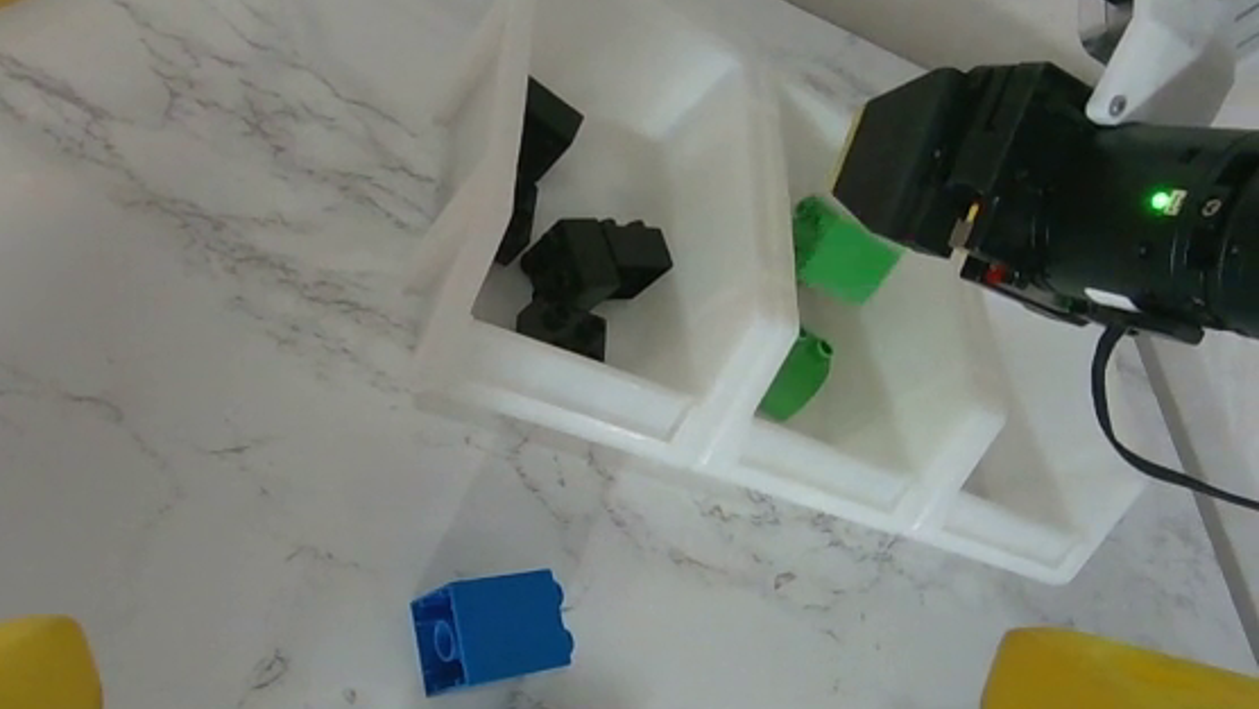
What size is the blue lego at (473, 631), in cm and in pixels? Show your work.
Physical size: about 4.8 cm
Edge pixels: (417, 643), (559, 613)
Apparent size = sqrt((559 - 417)^2 + (643 - 613)^2) = 145 px
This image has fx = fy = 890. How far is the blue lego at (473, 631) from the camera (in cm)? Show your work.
Distance = focal length * physical size / apparent size = 890 * 4.8 / 145 = 29.5 cm
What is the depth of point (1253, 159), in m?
0.239
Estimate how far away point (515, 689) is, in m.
0.305
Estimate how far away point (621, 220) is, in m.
0.415
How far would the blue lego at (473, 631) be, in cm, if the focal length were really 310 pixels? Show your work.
Distance = focal length * physical size / apparent size = 310 * 4.8 / 145 = 10.3 cm
